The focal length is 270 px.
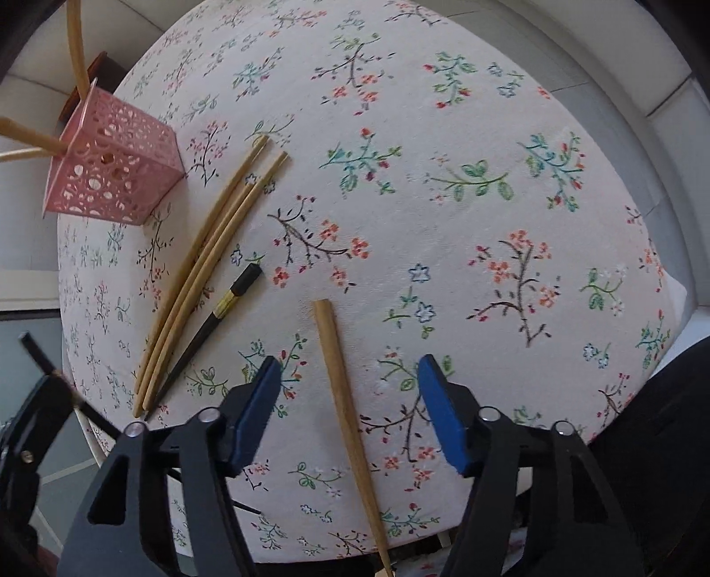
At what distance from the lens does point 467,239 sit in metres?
0.123

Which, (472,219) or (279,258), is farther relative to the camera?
(279,258)

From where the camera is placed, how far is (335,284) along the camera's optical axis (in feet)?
0.454

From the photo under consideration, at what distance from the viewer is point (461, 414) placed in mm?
75

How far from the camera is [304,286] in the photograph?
142 mm

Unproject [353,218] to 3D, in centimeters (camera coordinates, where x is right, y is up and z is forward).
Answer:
(0.1, 3.8, 13.6)

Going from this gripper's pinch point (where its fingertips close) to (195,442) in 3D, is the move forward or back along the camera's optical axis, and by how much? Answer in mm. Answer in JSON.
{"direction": "back", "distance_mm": 70}

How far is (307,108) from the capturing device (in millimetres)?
141

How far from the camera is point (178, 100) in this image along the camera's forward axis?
17.6cm

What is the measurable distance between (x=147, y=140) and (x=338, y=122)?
13.8cm

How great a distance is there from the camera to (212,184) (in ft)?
0.520

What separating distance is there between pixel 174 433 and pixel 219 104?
22.2 centimetres

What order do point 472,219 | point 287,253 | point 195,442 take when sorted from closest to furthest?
point 195,442 → point 472,219 → point 287,253

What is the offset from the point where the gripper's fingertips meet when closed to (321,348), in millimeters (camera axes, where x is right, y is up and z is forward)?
(-16, 8, 11)

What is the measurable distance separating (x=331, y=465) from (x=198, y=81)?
0.335 metres

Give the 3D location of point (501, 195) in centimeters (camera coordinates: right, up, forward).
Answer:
(7.6, 5.0, 11.7)

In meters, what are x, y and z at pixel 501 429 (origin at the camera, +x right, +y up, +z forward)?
(0.045, -0.041, 0.065)

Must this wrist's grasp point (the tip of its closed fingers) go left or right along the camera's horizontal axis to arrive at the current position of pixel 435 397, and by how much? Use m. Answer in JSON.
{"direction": "right", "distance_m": 0.031}

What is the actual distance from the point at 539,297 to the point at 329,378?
0.382 feet

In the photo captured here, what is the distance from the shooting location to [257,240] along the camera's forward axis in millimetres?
149

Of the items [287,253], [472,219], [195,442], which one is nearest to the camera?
[195,442]

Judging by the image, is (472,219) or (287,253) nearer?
(472,219)

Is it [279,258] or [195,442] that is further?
[279,258]

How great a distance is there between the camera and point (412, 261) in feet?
0.425

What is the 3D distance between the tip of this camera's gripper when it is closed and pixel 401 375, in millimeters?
25

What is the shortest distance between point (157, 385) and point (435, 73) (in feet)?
0.990

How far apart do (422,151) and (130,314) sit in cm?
25.8
